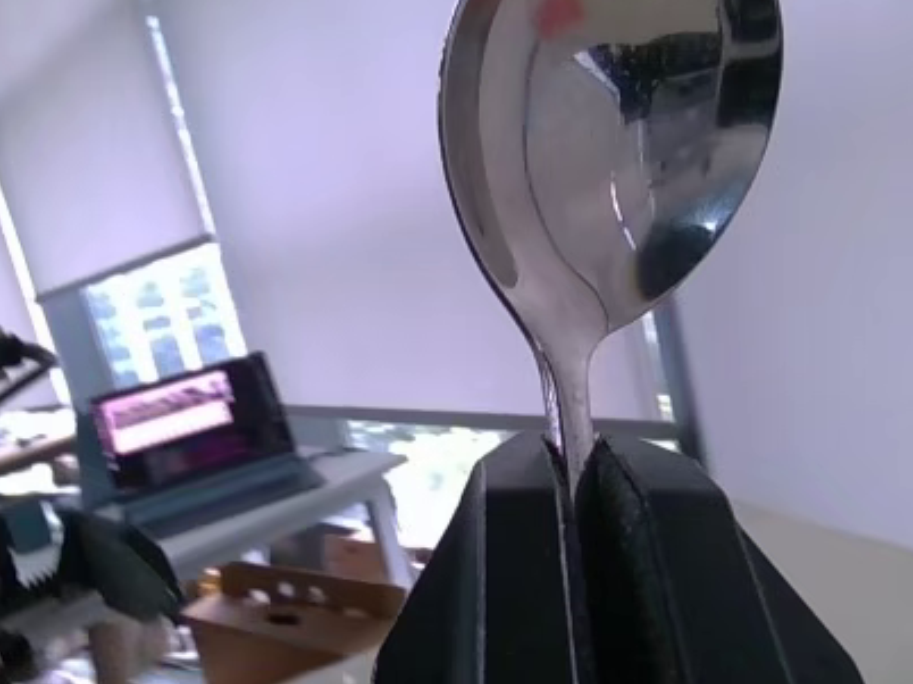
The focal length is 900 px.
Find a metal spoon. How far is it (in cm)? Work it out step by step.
Position in the image: (614, 98)
Endpoints: (442, 87), (726, 229)
Apparent span = sqrt((726 - 442)^2 + (229 - 87)^2) = 318 px
Real span: about 3.9 cm
Depth = focal length * real span / apparent span = 900 * 3.9 / 318 = 11.0 cm
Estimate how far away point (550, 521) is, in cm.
7.5
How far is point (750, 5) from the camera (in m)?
0.10
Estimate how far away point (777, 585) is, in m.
0.07
